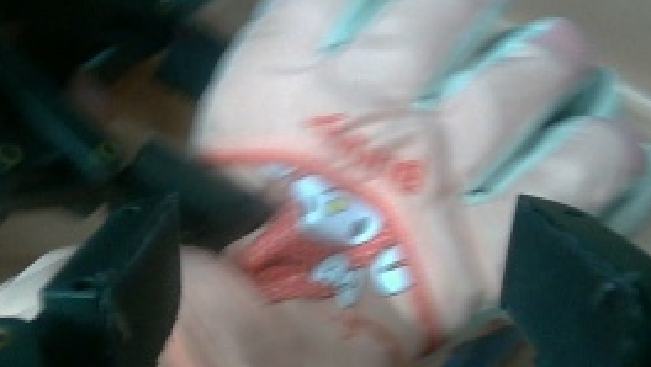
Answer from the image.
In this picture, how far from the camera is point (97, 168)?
0.119 m
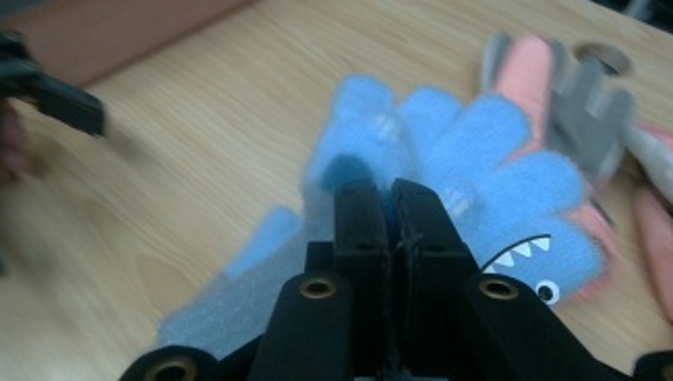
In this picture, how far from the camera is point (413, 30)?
0.412 m
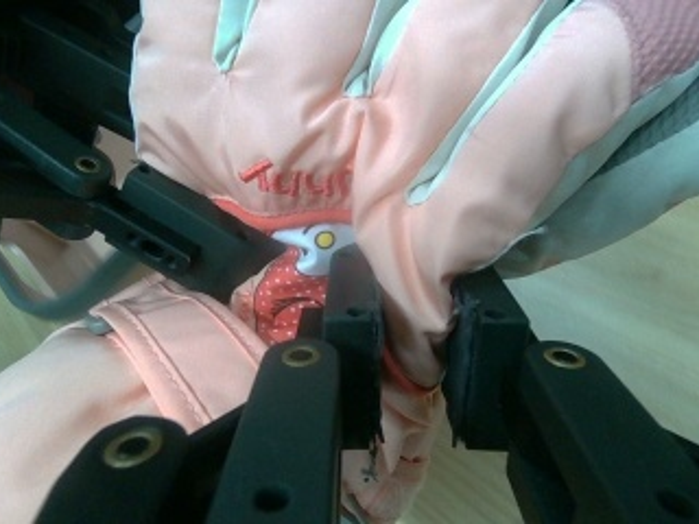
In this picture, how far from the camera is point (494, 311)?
0.077 m
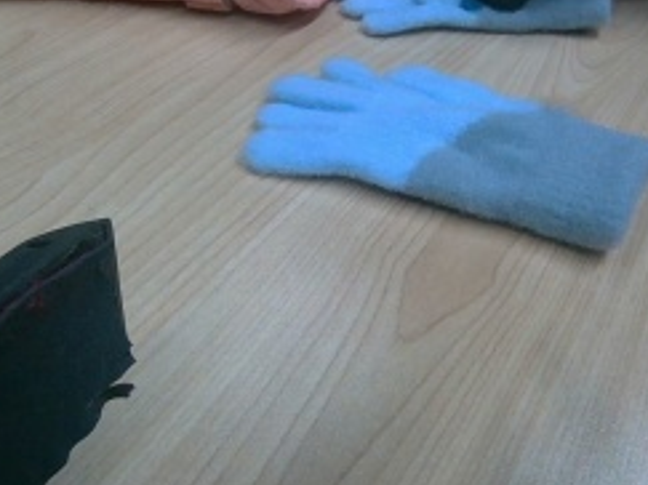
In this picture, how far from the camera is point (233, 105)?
0.223 m
